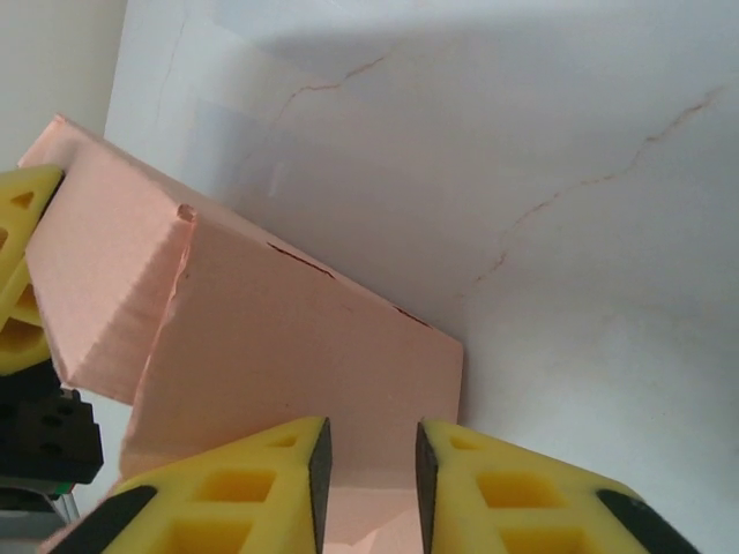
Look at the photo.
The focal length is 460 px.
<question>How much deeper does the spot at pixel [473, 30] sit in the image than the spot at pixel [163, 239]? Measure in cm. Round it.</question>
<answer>8 cm</answer>
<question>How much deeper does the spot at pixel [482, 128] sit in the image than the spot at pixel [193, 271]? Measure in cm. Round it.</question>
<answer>7 cm</answer>
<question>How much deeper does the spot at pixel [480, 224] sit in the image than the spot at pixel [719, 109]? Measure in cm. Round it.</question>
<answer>4 cm</answer>
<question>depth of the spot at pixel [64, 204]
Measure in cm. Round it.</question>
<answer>13 cm</answer>
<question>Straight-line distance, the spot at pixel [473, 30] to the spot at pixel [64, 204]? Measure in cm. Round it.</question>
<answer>15 cm</answer>
